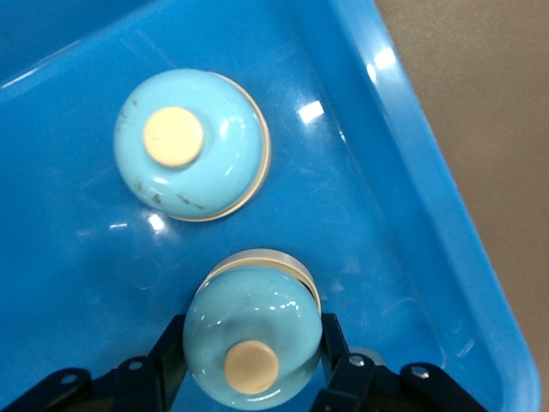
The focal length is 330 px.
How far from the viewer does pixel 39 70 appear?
151 mm

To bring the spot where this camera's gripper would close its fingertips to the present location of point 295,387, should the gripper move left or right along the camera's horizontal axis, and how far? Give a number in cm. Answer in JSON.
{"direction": "right", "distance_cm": 1.8}

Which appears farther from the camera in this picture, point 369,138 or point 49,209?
point 49,209

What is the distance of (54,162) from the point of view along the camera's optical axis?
156 millimetres

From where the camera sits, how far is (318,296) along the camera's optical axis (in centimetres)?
15.5

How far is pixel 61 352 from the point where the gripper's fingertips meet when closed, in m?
0.098

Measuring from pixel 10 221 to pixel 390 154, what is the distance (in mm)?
178

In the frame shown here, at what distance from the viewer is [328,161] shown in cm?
15.2

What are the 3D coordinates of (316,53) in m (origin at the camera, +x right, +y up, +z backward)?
(0.017, 0.067, -0.143)

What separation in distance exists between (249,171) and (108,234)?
8.2 centimetres

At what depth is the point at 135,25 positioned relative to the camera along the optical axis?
0.149 metres

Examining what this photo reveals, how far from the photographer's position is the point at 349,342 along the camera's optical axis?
15.9cm

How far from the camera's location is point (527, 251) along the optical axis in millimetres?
157

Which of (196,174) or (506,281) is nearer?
(196,174)

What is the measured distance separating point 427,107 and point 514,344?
0.341ft

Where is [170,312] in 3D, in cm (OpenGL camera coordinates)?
(-5.2, -5.1, -16.2)

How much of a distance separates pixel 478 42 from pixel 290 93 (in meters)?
0.089

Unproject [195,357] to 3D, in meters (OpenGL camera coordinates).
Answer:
(-0.031, -0.057, -0.125)

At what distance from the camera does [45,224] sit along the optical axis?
0.159 meters

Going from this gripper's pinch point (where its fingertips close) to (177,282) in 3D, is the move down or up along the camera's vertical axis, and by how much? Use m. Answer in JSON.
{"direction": "up", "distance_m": 0.023}

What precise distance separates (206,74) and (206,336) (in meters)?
0.099

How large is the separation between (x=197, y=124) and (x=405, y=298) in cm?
12.0

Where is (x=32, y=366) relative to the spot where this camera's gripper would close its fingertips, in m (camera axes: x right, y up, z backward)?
(-0.112, -0.021, -0.002)

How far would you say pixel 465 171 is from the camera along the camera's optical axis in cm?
15.4
